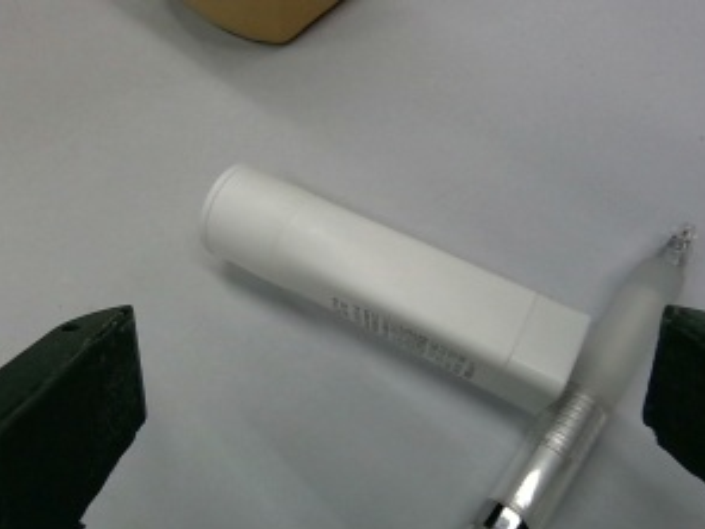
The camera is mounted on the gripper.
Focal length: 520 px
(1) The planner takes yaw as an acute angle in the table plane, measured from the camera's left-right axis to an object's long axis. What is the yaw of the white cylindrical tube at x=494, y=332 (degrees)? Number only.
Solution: 28
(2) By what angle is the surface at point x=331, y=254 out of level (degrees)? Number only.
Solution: 16
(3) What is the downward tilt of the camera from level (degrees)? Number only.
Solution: 60
